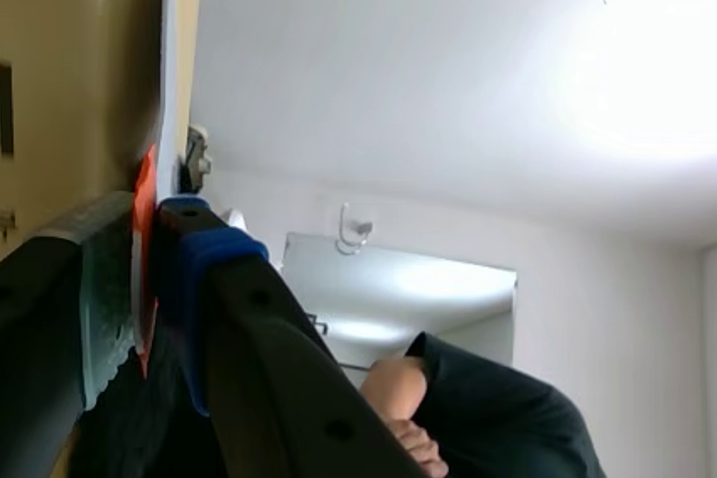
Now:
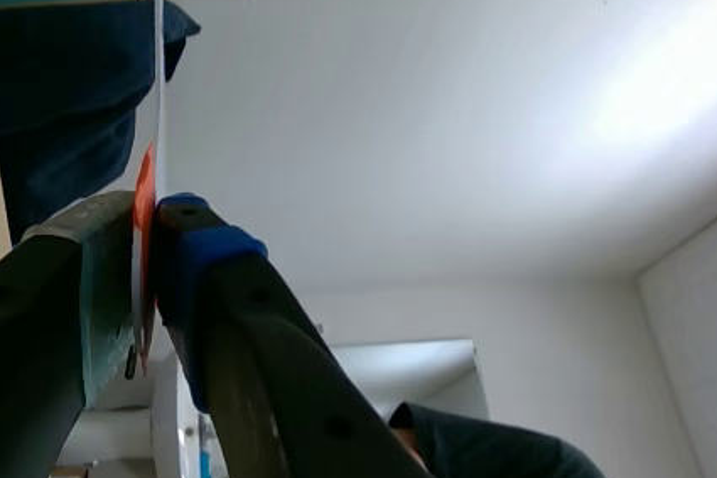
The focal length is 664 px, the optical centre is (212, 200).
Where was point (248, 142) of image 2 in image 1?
[350, 16]
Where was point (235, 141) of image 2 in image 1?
[337, 11]
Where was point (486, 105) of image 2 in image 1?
[605, 28]
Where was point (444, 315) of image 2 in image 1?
[493, 245]
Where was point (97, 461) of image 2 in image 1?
hidden
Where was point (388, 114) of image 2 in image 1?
[500, 15]
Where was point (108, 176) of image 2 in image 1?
out of view
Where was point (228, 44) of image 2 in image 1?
out of view
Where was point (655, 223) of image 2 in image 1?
out of view
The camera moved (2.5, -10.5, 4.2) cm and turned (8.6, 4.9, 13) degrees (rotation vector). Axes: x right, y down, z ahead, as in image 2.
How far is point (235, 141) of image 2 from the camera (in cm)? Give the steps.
In image 1: (337, 11)
Lens distortion: small
Corrected for the turn = (337, 11) rotated by (-8.6, -4.9, -13) degrees = (244, 100)
Parallax in y = 100 − 141 = -41 px
Pixels from centre = 100 − 200 = -100 px
Depth = (focal length × move down − pixels from centre × move ahead) / parallax = (664 × (-10.5) − (-100) × 4.2) / (-41) = (-6972 − (-420)) / (-41) = -6552 / (-41) = 159.8 cm
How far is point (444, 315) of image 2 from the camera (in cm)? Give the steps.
In image 1: (493, 245)
Lens distortion: small
Corrected for the turn = (493, 245) rotated by (-8.6, -4.9, -13) degrees = (446, 285)
Parallax in y = 285 − 315 = -30 px
Pixels from centre = 285 − 200 = 85 px
Depth = (focal length × move down − pixels from centre × move ahead) / parallax = (664 × (-10.5) − 85 × 4.2) / (-30) = (-6972 − 357) / (-30) = -7329 / (-30) = 244.3 cm
